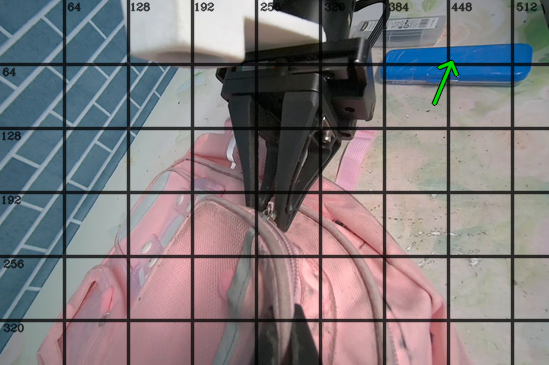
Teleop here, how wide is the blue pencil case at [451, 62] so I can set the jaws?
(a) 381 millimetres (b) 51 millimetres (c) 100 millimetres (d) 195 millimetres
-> b
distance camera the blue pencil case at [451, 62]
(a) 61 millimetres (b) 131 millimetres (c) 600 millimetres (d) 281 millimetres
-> d
